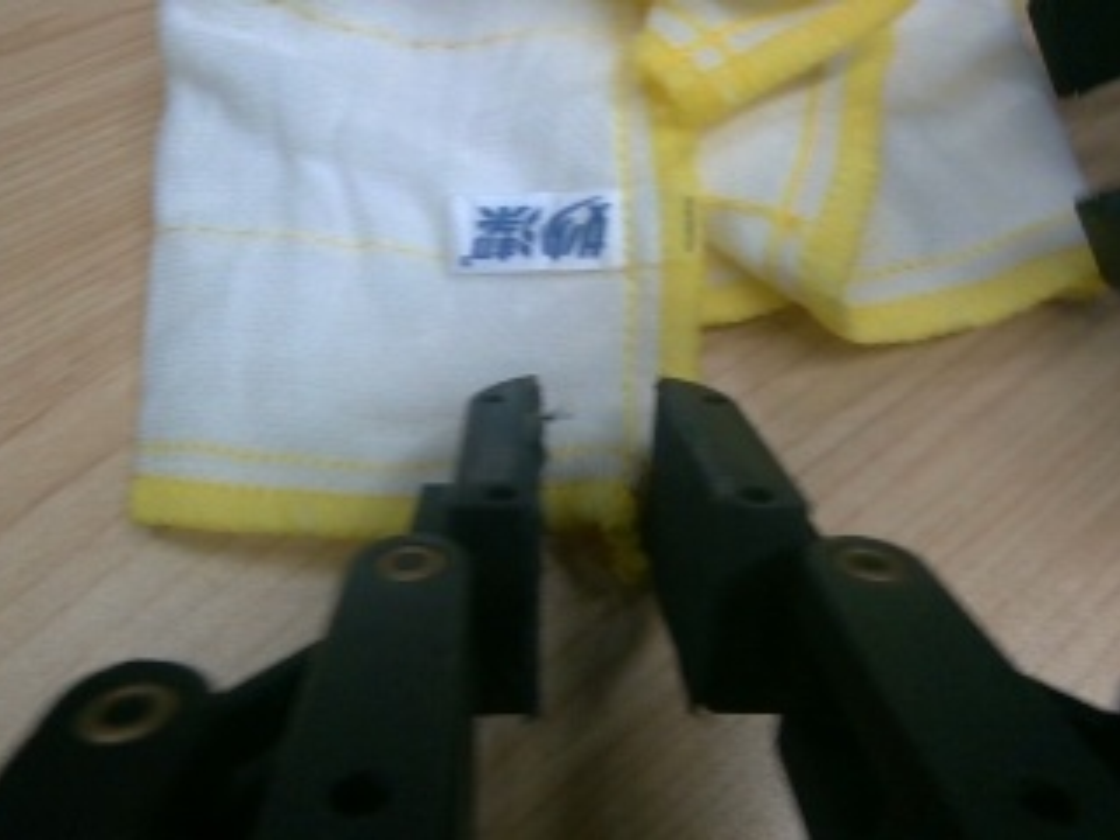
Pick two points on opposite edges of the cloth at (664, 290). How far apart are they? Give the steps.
Actual span ≈ 15.6 cm
Endpoints: (148, 290), (1097, 290)
Span in pixels = 1097 − 148 = 949 px
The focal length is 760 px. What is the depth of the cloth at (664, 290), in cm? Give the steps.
Distance = focal length × actual span ÷ span in pixels = 760 × 15.6 ÷ 949 = 12.5 cm
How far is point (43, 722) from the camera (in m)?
0.056
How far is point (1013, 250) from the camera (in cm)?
11.9
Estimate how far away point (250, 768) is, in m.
0.062
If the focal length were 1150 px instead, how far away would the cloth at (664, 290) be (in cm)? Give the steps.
Distance = focal length × actual span ÷ span in pixels = 1150 × 15.6 ÷ 949 = 18.9 cm
